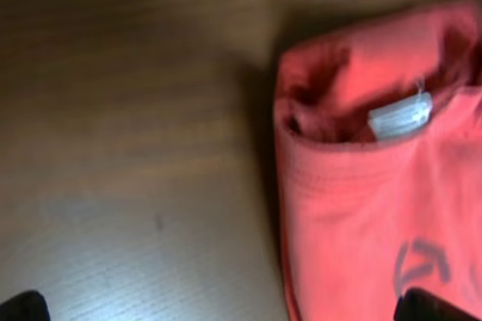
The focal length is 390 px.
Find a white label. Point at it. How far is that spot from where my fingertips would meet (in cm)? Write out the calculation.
Where the fingertips would meet: pixel (220, 309), depth ≈ 9.5 cm
White label: pixel (400, 117), depth ≈ 17.7 cm
Ahead = object depth - fingertip depth = 17.7 - 9.5 = 8.2 cm
Right of the fingertips ≈ 8.1 cm
Down from the fingertips ≈ -5.9 cm
Distance = √(ahead² + right² + down²) = √(8.2² + 8.1² + (-5.9)²) = 12.9 cm
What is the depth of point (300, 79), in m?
0.195
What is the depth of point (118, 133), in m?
0.185
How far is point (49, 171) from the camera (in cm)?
17.5
